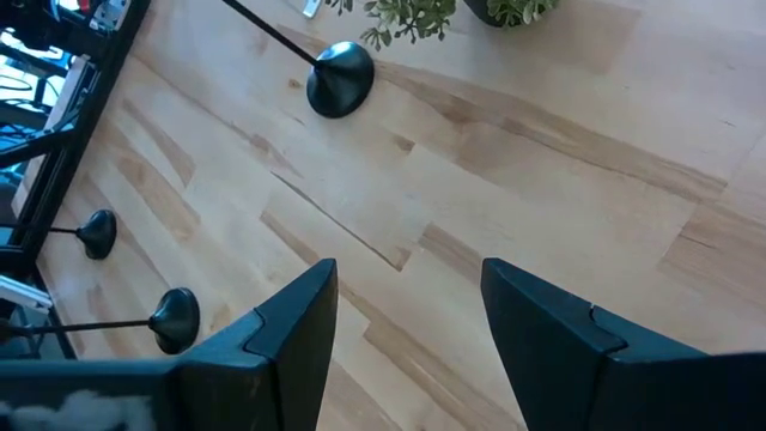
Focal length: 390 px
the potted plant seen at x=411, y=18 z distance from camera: 0.197 m
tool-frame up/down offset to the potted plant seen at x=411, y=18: Up 0.079 m
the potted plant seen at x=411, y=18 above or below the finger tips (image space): Above
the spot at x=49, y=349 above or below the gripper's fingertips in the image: Below
